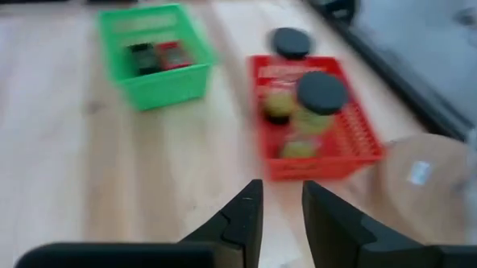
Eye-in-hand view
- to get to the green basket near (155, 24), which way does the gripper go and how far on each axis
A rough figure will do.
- Left: 159 mm, up: 88 mm and forward: 314 mm.
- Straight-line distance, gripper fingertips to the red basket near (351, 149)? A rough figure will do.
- 193 mm.
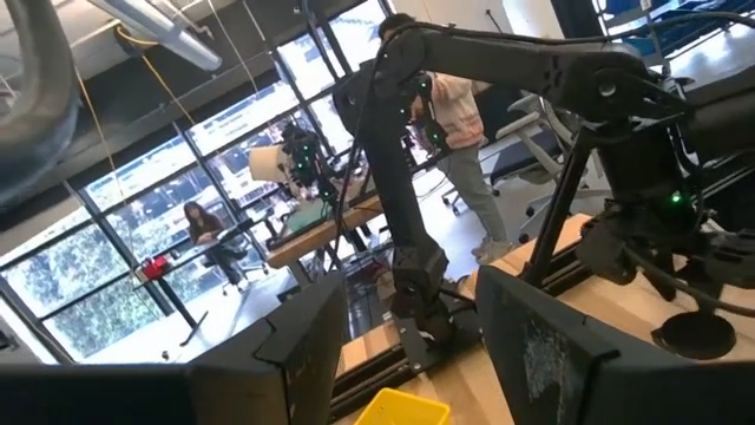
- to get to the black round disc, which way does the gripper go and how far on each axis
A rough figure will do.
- Right: 237 mm, down: 132 mm and forward: 150 mm.
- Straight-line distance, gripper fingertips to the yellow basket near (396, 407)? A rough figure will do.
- 420 mm.
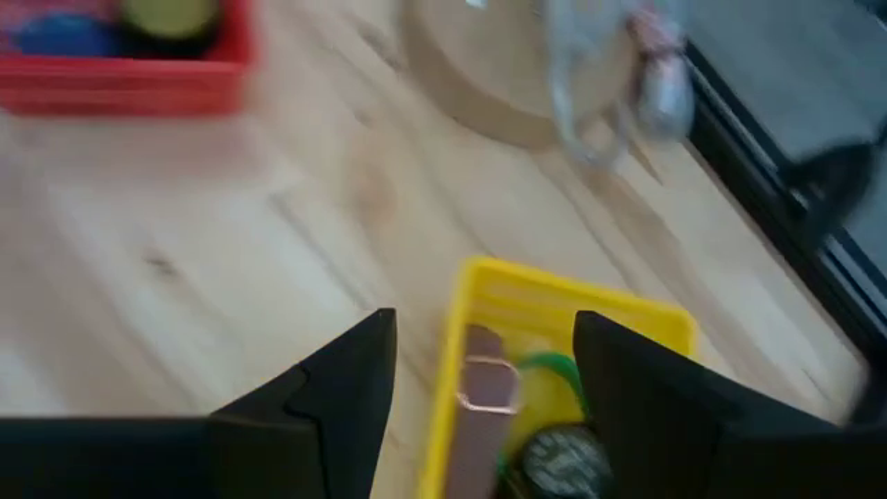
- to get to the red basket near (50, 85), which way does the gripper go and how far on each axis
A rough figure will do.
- Left: 157 mm, up: 55 mm and forward: 81 mm.
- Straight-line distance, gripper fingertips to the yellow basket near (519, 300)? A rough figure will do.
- 88 mm.
